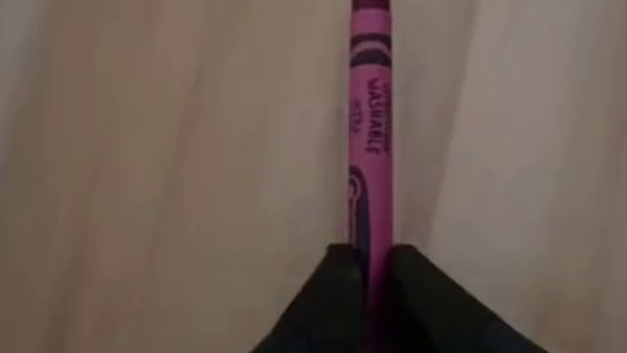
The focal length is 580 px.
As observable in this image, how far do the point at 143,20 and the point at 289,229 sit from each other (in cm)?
5.7

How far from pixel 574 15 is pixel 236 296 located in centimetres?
9.8

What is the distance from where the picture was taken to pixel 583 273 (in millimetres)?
121

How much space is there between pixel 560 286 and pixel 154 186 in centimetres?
8.9

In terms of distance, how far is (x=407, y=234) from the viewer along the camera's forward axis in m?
0.122

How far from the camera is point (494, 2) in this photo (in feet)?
0.427

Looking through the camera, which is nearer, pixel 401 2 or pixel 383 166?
pixel 383 166

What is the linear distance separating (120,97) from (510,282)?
93mm

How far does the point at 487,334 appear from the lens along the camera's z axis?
70 millimetres

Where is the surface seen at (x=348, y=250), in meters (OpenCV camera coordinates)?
(0.006, 0.013, 0.102)

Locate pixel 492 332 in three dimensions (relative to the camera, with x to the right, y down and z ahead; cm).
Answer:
(2.2, 1.9, 7.1)

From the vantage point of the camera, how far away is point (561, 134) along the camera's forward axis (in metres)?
0.125

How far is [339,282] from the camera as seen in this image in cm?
8.7

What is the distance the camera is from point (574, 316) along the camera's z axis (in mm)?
119

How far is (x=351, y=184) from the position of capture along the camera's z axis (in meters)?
0.111
